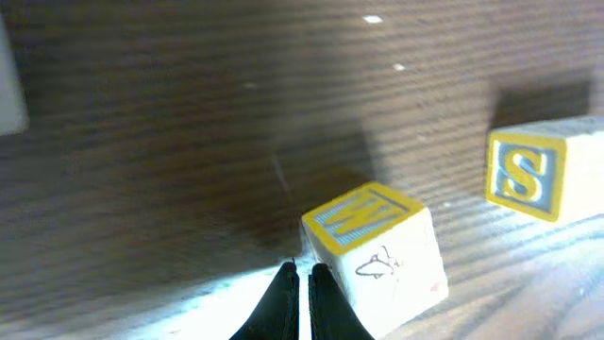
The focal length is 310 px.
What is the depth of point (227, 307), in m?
0.102
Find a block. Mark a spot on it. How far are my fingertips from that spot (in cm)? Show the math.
Where the fingertips would meet: pixel (301, 279), depth: about 9.5 cm
Block: pixel (370, 230), depth: about 8.6 cm
Forward = object depth - fingertip depth = 8.6 - 9.5 = -0.9 cm
Right of the fingertips: about 1.9 cm
Down from the fingertips: about -1.7 cm
Total distance = sqrt(forward^2 + right^2 + down^2) = sqrt((-0.9)^2 + 1.9^2 + (-1.7)^2) = 2.7 cm
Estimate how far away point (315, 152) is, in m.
0.100
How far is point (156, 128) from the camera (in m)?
0.083
